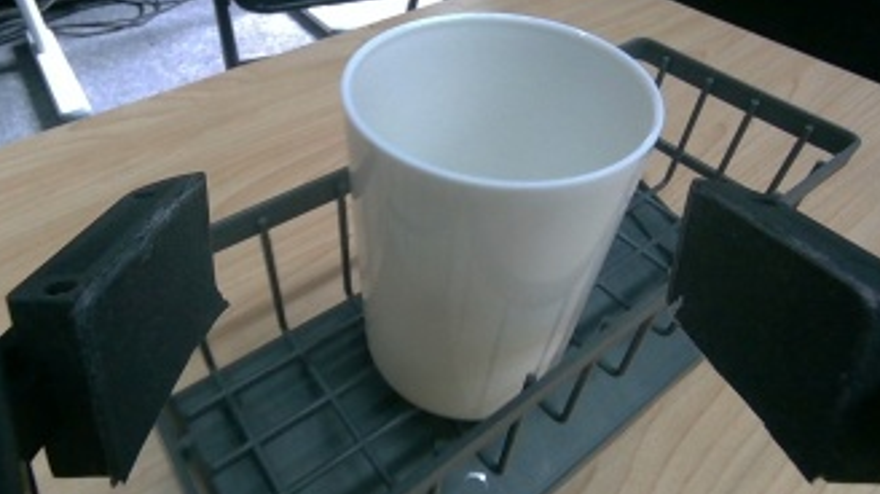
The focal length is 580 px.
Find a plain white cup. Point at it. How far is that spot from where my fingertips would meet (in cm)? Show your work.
Where the fingertips would meet: at (438, 229), depth ≈ 11.4 cm
Plain white cup: at (505, 108), depth ≈ 18.0 cm
Ahead = object depth - fingertip depth = 18.0 - 11.4 = 6.6 cm
Right of the fingertips ≈ 2.6 cm
Down from the fingertips ≈ -3.3 cm
Distance = √(ahead² + right² + down²) = √(6.6² + 2.6² + (-3.3)²) = 7.8 cm
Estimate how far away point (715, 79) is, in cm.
23.4
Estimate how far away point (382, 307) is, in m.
0.164
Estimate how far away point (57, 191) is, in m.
0.331
